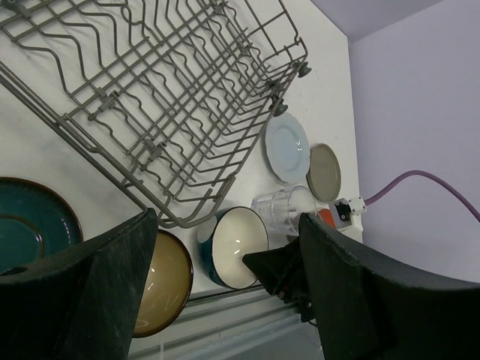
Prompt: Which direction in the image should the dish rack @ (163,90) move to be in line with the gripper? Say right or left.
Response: right

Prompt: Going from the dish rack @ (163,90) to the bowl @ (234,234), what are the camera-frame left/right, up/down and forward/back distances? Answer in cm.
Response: right: 10.1cm, down: 21.2cm, forward: 3.2cm

